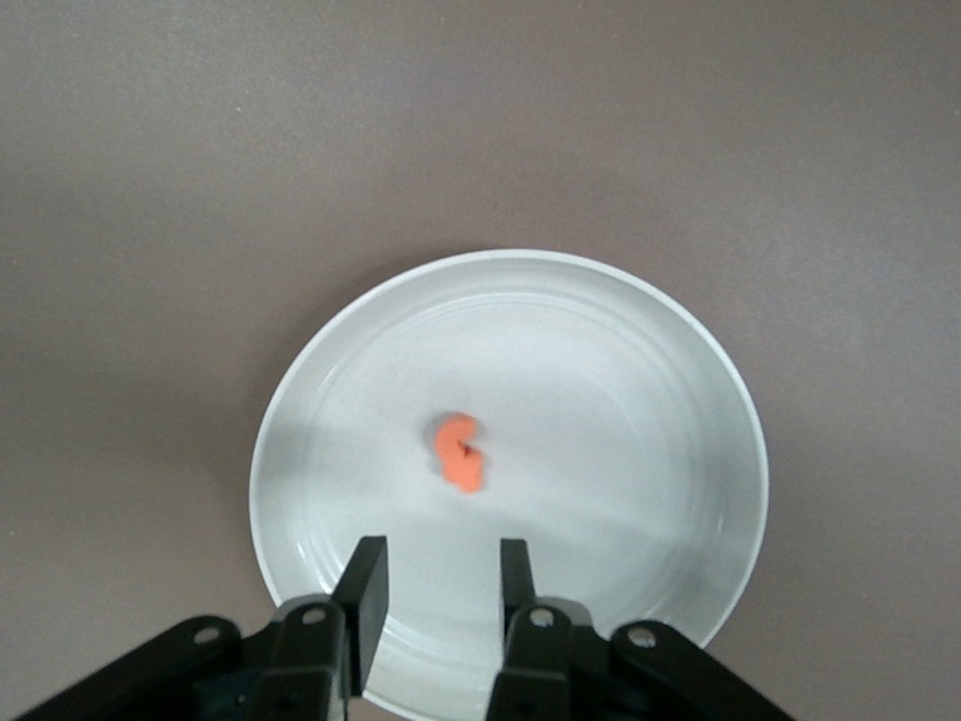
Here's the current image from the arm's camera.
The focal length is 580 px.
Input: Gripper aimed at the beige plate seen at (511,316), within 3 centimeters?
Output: Nope.
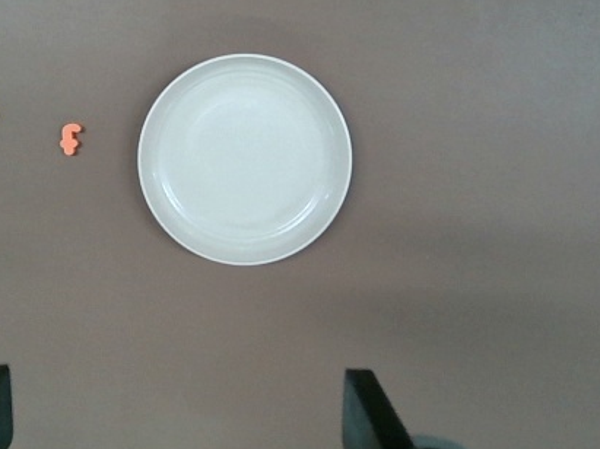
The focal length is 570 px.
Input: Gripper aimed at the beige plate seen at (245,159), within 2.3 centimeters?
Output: Nope.
